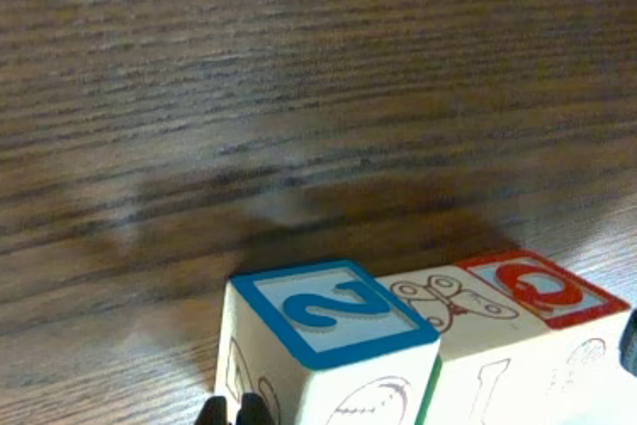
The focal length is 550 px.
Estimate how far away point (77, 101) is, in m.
0.083
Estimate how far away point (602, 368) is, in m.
0.129
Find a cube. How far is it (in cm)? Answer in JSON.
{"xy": [326, 345], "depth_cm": 9.2}
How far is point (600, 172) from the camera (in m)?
0.149
